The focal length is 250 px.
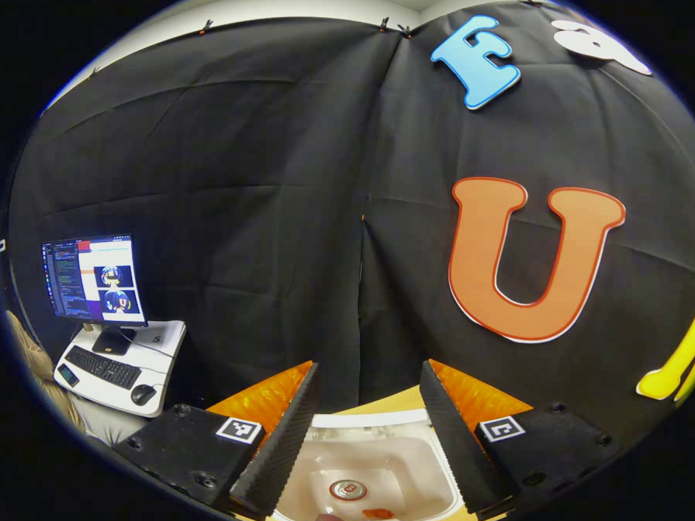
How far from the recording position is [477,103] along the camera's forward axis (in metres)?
0.348

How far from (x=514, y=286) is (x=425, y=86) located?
552 millimetres

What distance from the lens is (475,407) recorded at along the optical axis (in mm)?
77

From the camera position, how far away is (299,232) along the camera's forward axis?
2.071 ft

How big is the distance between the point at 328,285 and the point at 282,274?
0.131m

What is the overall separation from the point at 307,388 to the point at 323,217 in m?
0.552

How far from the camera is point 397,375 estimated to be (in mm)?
642

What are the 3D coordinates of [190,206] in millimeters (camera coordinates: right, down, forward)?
(-450, -172, 589)

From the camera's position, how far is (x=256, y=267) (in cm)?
66.0

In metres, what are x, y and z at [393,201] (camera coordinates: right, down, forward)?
(0.105, -0.157, 0.555)

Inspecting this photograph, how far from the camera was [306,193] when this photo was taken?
603mm

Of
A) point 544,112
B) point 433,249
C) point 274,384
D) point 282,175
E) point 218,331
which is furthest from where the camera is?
point 218,331

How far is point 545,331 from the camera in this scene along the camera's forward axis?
27.8 centimetres

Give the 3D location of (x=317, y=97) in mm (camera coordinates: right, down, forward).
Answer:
(-95, -490, 523)

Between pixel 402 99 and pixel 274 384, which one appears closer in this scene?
pixel 274 384

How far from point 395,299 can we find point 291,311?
0.300m

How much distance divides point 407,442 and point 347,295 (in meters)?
0.498

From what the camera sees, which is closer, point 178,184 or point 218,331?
point 178,184

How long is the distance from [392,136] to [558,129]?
39.0 cm

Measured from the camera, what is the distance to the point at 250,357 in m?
0.745

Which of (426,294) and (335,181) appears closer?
(426,294)

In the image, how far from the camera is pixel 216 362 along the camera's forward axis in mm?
769

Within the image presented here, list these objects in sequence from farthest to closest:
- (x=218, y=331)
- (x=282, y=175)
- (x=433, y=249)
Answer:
(x=218, y=331), (x=282, y=175), (x=433, y=249)
